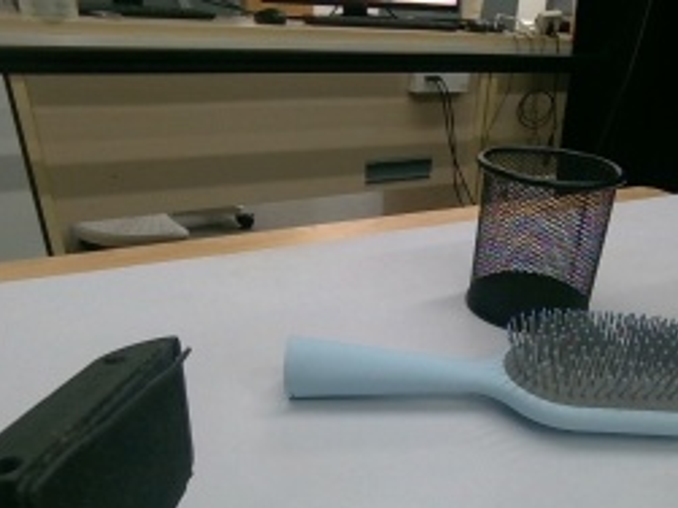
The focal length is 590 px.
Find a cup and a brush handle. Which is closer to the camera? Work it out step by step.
Cup: pixel (546, 185), depth ≈ 32.4 cm
Brush handle: pixel (333, 368), depth ≈ 28.6 cm
Comparison: 28.6 < 32.4
Closer: brush handle
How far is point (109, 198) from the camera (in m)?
1.366
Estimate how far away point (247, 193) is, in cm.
152.1
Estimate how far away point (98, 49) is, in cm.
95.5
